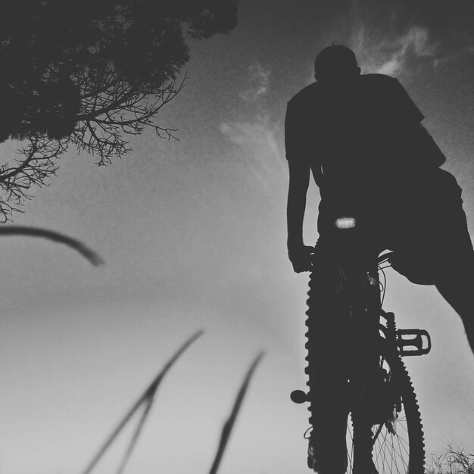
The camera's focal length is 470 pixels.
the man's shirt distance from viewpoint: 1.55 m
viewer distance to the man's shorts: 1.44 m
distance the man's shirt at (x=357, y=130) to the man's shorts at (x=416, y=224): 0.36 m
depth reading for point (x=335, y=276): 1.61 m
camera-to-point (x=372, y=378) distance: 1.56 m
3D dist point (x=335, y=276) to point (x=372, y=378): 0.35 m
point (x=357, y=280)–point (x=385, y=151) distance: 0.44 m
